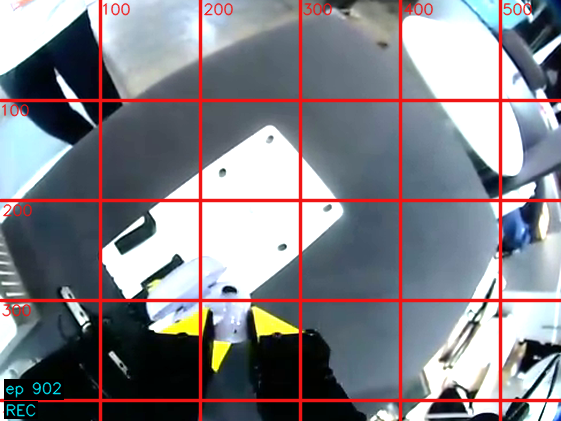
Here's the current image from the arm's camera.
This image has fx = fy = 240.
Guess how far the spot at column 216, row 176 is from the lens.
30.3 centimetres.
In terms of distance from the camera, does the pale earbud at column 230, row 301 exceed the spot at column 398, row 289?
No.
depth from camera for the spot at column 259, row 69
35.9 centimetres.
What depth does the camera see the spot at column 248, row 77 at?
35.2 centimetres.
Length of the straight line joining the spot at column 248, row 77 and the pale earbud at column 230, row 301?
35.8 centimetres.
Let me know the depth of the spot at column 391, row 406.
28.3 centimetres.
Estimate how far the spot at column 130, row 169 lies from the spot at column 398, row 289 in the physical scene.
42.4 centimetres.
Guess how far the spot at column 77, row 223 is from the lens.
25.5 centimetres.
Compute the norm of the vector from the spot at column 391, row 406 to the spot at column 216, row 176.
47.0 centimetres.
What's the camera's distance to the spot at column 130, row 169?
28.7 centimetres.
